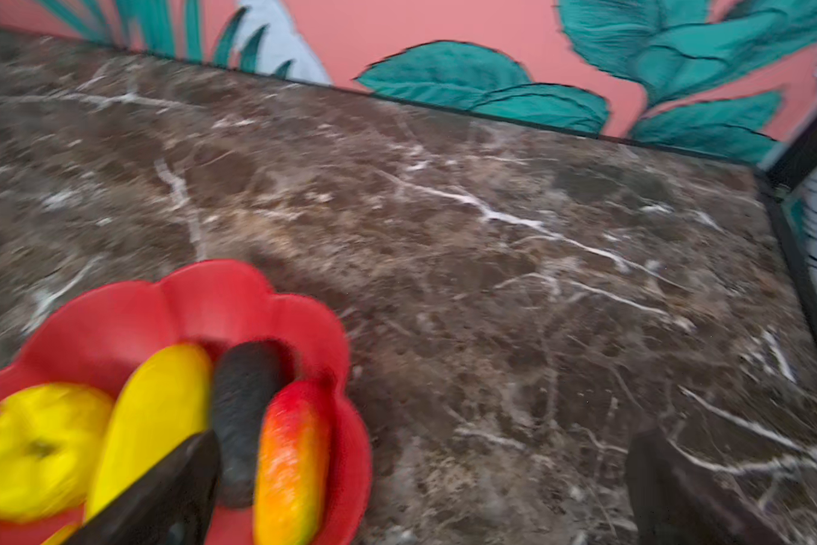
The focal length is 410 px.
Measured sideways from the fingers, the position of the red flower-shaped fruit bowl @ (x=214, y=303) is 6 in left.
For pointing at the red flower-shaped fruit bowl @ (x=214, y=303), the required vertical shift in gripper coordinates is down.
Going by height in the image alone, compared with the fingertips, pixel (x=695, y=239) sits higher.
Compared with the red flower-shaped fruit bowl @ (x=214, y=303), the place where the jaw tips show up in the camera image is lower.
